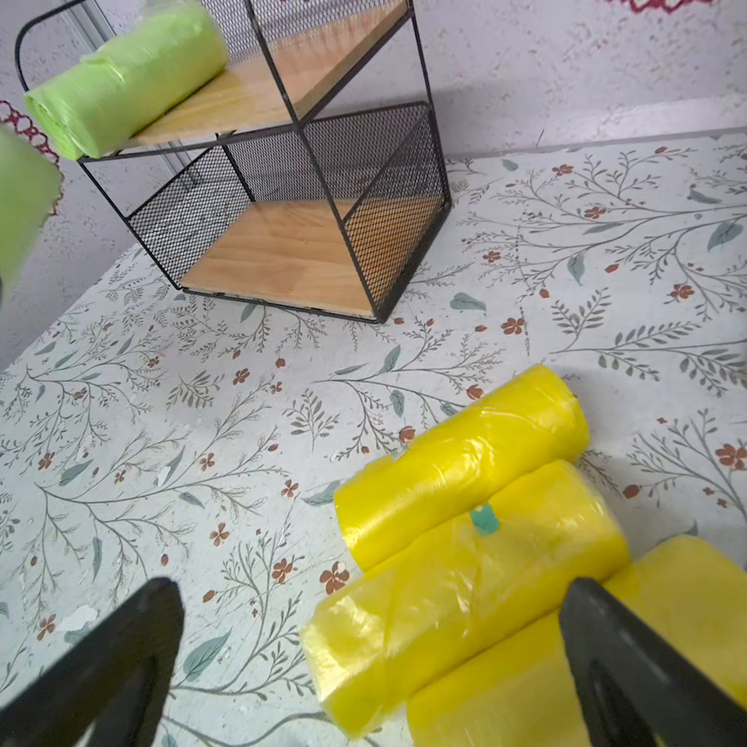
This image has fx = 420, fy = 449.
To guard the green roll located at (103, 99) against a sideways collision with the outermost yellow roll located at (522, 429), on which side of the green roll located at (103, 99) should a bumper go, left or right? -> right
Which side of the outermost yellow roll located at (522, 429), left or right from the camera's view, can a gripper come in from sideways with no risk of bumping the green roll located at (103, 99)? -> right
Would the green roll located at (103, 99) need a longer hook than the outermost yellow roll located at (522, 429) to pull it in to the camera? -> yes
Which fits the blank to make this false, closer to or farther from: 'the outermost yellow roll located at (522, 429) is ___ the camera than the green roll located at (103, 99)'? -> farther from
